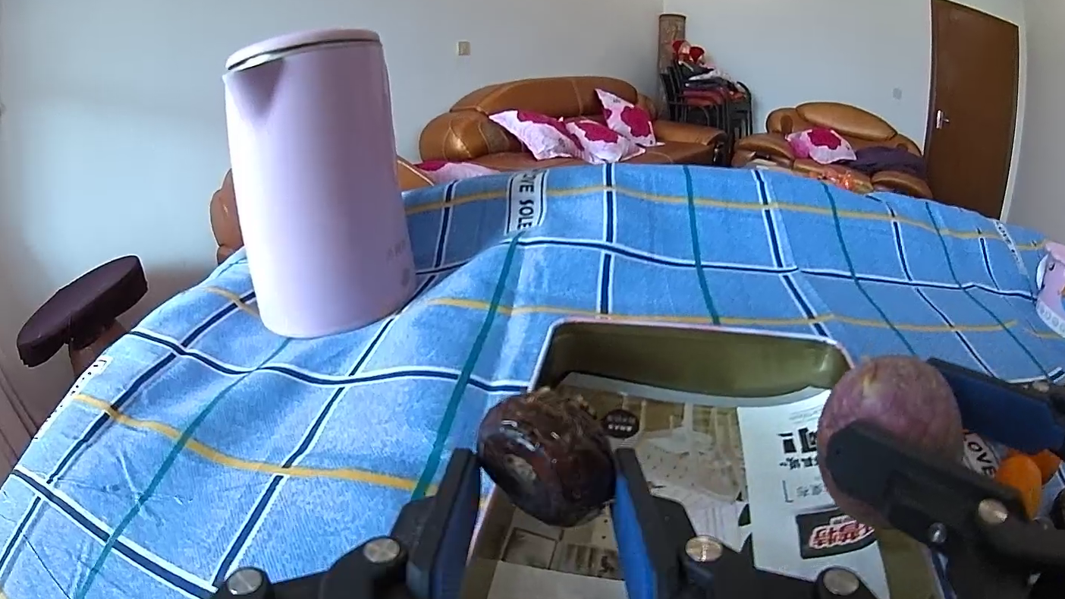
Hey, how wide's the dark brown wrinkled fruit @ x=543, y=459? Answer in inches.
1.4 inches, roughly.

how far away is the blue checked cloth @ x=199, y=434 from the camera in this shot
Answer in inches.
Around 8.4 inches.

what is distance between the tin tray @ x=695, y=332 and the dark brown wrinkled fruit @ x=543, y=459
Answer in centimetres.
Around 14.3 centimetres.

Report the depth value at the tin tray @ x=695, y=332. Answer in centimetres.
Depth: 21.9 centimetres.

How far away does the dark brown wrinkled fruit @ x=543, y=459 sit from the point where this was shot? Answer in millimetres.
Roughly 102 millimetres.

